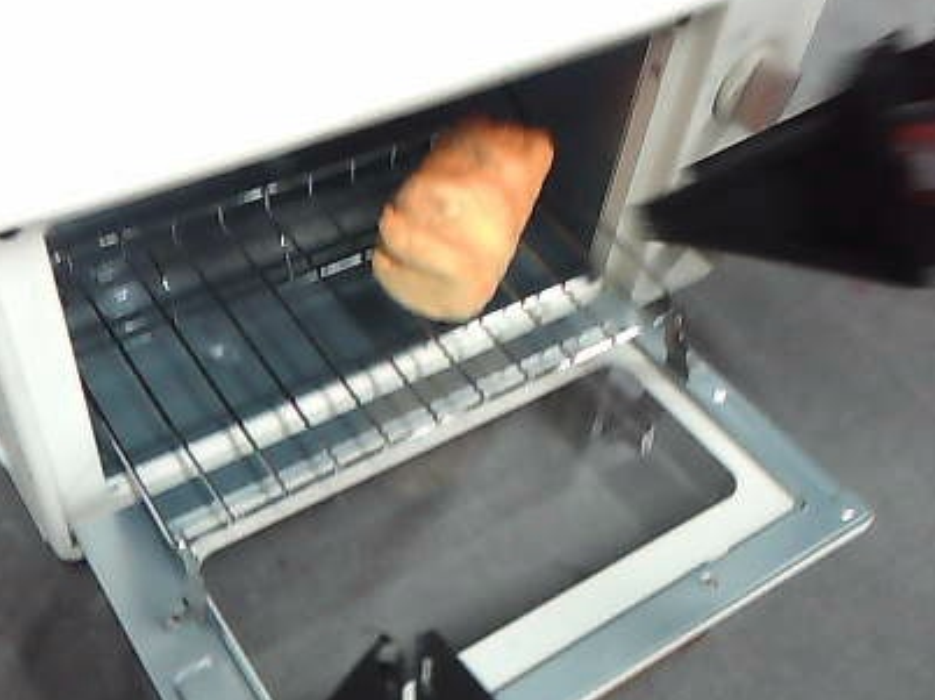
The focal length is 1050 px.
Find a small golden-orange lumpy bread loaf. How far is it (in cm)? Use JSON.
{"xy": [452, 224], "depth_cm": 42.8}
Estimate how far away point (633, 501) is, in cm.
49.4
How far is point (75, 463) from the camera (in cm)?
38.0
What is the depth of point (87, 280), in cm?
52.9
